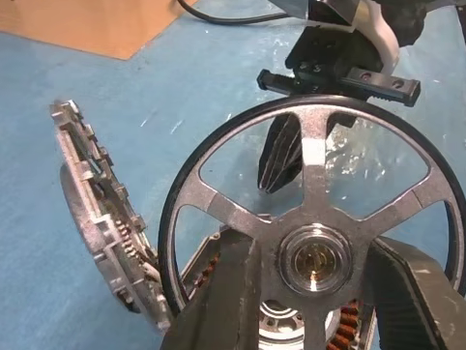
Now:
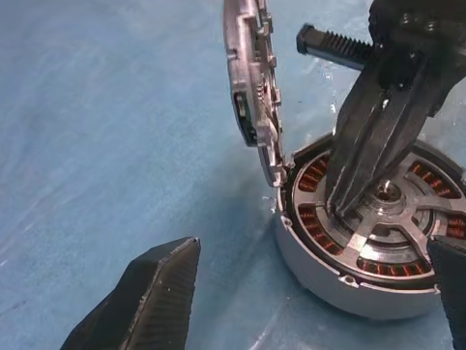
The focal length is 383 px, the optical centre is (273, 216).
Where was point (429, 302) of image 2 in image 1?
out of view
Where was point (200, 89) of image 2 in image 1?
hidden
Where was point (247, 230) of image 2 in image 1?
hidden
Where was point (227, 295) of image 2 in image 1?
out of view
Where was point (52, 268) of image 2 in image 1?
out of view
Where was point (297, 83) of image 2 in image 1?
hidden
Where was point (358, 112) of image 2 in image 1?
moved
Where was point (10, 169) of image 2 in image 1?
out of view
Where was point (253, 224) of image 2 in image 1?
hidden
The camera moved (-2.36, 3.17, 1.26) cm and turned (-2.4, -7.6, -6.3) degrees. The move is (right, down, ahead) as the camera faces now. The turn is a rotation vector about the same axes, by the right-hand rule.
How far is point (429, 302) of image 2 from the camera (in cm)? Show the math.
In image 1: out of view, so can't triangulate
Depth by eye ≈ 14.9 cm
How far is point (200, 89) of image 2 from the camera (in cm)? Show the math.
In image 1: hidden, so can't triangulate
Depth by eye ≈ 26.2 cm
